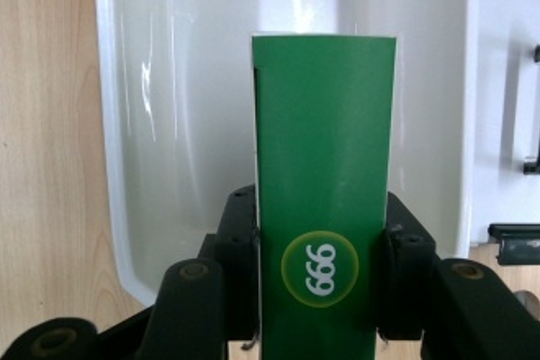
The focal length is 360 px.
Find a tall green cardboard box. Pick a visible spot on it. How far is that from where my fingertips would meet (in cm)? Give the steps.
Where the fingertips would meet: at (308, 216), depth ≈ 11.2 cm
Tall green cardboard box: at (323, 74), depth ≈ 7.5 cm
Ahead = object depth − fingertip depth = 7.5 − 11.2 = -3.7 cm
Right of the fingertips ≈ 0.0 cm
Down from the fingertips ≈ -3.2 cm
Straight-line distance = √(ahead² + right² + down²) = √((-3.7)² + 0.0² + (-3.2)²) = 4.9 cm
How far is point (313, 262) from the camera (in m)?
0.083
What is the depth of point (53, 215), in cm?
27.0
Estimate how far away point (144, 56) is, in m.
0.266
